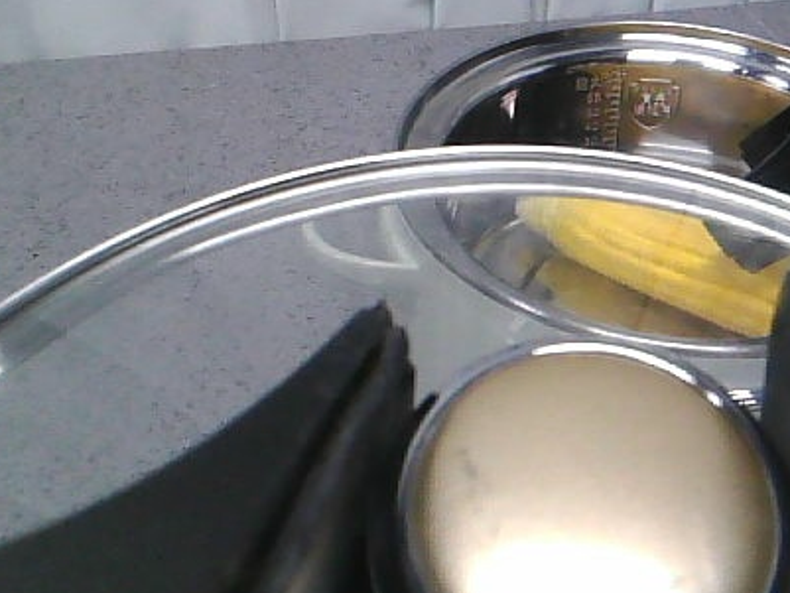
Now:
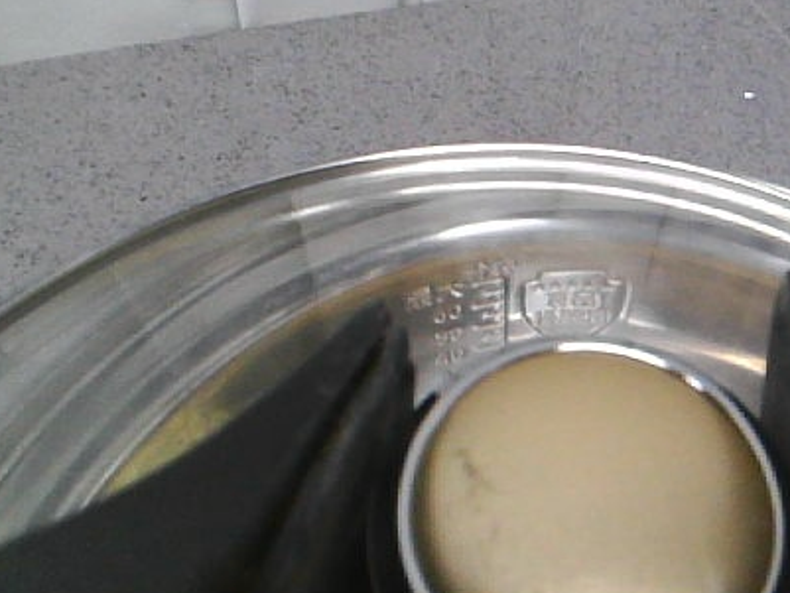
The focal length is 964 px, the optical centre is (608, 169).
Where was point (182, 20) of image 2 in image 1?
[400, 19]
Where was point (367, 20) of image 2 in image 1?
[512, 27]
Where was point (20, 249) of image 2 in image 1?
[323, 126]
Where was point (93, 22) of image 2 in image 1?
[349, 16]
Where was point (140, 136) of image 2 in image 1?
[381, 79]
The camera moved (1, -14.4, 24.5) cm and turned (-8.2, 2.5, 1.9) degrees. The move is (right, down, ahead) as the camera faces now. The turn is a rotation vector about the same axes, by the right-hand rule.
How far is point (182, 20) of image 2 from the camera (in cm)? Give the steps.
Match in image 1: (400, 19)
Lens distortion: small
With the camera's turn undone = (400, 19) rotated by (8.2, -2.5, -1.9) degrees = (340, -121)
Parallax in x = 340 - 182 = 158 px
Pixels from centre = 340 - 608 = -268 px
Depth = (focal length * move right - pixels from centre * move ahead) / parallax = (964 * 1 - (-268) * 24.5) / 158 = (964 - (-6566)) / 158 = 7530 / 158 = 47.7 cm
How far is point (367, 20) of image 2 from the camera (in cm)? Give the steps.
Match in image 1: (512, 27)
Lens distortion: small
With the camera's turn undone = (512, 27) rotated by (8.2, -2.5, -1.9) degrees = (458, -115)
Parallax in y = -115 - 20 = -135 px
Pixels from centre = -115 - 169 = -284 px
Depth = (focal length * move down - pixels from centre * move ahead) / parallax = (964 * (-14.4) - (-284) * 24.5) / (-135) = (-13881.6 - (-6958)) / (-135) = -6923.6 / (-135) = 51.3 cm
